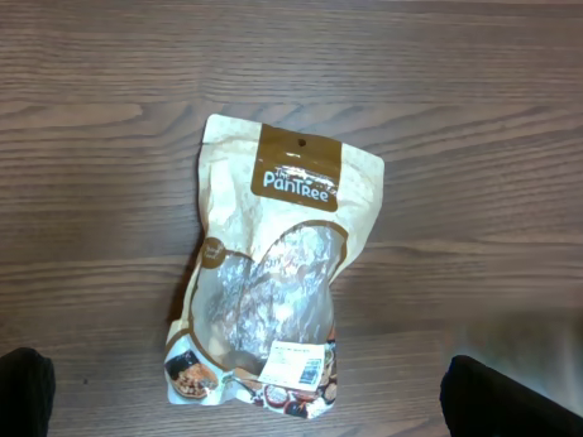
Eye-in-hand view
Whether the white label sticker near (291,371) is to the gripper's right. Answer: Yes.
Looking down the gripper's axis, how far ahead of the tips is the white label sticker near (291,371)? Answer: 162mm.
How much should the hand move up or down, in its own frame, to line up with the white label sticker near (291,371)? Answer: Down by 164mm.
